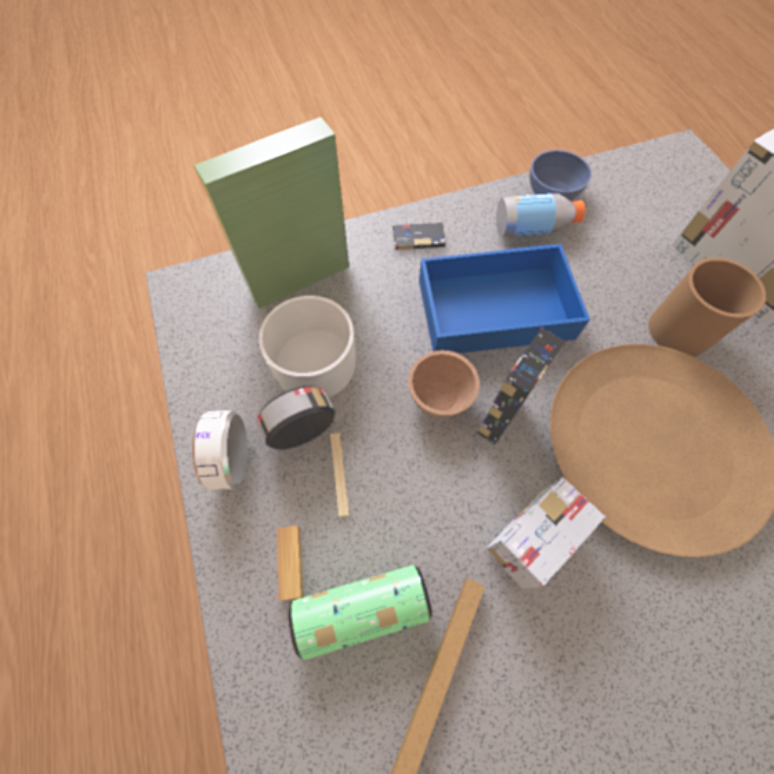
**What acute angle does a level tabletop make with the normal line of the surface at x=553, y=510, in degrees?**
90

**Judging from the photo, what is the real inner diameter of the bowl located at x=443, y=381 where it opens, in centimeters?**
7.5

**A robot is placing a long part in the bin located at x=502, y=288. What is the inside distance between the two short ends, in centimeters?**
18.7

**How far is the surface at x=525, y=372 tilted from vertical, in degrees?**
90

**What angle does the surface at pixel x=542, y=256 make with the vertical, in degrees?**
0

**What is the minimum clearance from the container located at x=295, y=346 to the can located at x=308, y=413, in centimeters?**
0.8

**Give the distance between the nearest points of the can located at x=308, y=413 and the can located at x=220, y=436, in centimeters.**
2.0

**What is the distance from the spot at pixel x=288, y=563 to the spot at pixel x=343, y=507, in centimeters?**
8.1

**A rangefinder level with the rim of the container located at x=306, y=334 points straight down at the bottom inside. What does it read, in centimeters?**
6.8

